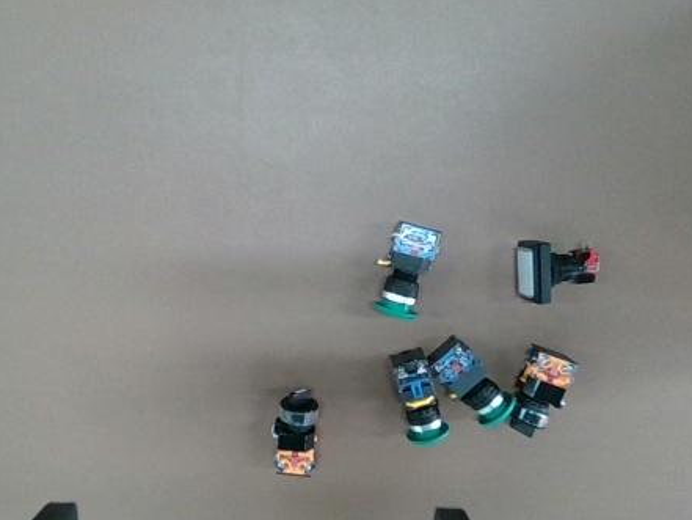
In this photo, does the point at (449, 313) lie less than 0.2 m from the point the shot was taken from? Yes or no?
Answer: No.
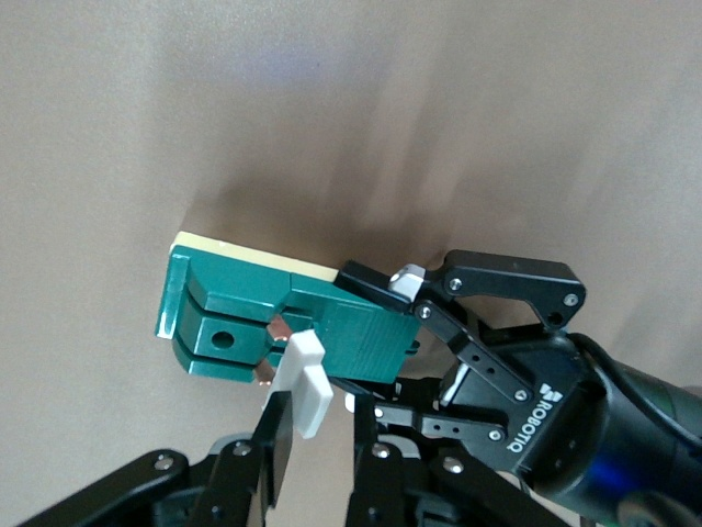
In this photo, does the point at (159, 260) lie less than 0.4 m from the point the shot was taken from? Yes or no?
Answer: Yes.
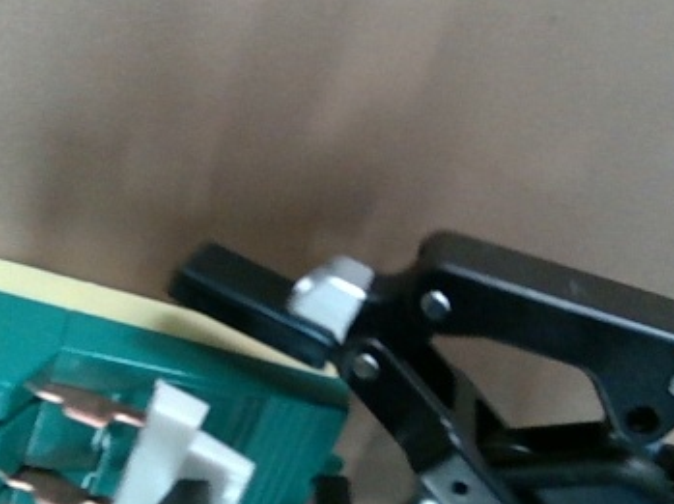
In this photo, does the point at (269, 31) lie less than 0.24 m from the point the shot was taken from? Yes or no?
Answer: Yes.
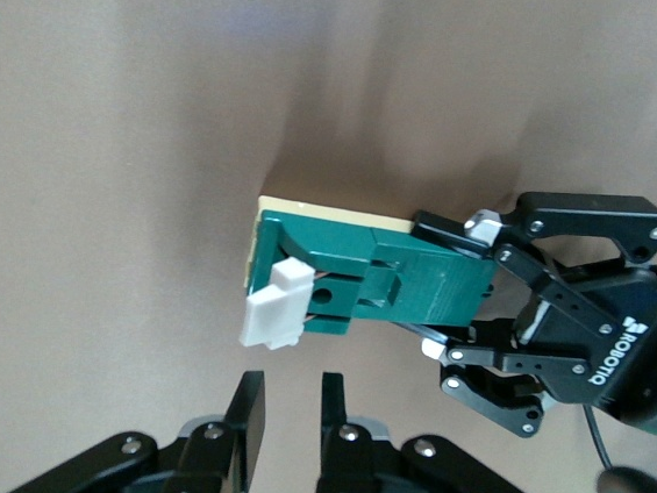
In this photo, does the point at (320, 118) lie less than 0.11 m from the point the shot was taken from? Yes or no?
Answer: No.
